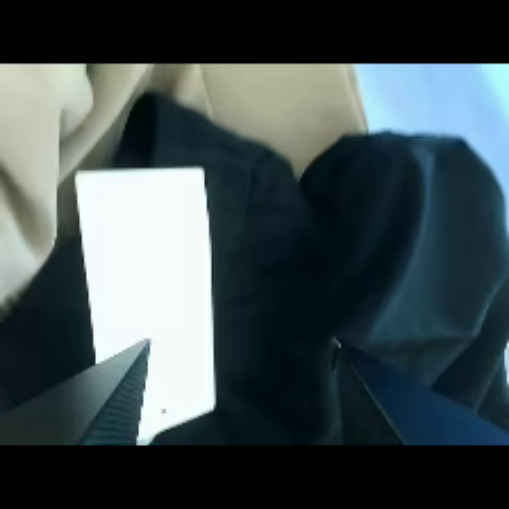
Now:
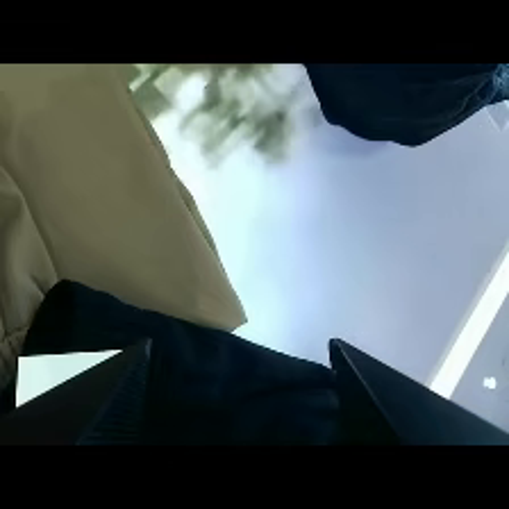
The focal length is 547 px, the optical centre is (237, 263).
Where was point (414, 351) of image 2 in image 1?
out of view
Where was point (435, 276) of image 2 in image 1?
out of view
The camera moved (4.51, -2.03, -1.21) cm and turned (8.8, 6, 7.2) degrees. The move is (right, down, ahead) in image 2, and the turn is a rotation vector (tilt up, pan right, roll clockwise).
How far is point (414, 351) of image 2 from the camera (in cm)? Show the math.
Match in image 1: out of view, so can't triangulate
Depth ≈ 40.8 cm
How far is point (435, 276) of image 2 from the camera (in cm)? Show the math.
Match in image 1: out of view, so can't triangulate
Depth ≈ 41.8 cm
